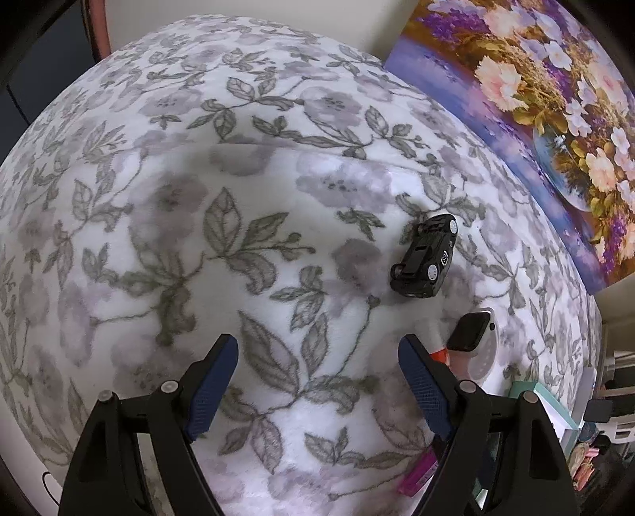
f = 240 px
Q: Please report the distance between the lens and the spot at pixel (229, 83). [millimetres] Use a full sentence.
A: Relative to the camera, the spot at pixel (229, 83) sits at a depth of 193 mm.
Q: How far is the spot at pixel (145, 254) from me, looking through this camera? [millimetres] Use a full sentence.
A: Relative to the camera, the spot at pixel (145, 254) sits at a depth of 137 mm.
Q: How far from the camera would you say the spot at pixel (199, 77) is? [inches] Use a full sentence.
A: The camera is separated from the spot at pixel (199, 77) by 7.5 in.
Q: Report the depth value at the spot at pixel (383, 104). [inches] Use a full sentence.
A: From where the picture was taken, the spot at pixel (383, 104) is about 8.8 in away.
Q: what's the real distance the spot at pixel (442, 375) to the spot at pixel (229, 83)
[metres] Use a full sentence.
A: The distance separating the spot at pixel (442, 375) and the spot at pixel (229, 83) is roughly 0.305 m.
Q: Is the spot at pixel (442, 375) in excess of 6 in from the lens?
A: No.
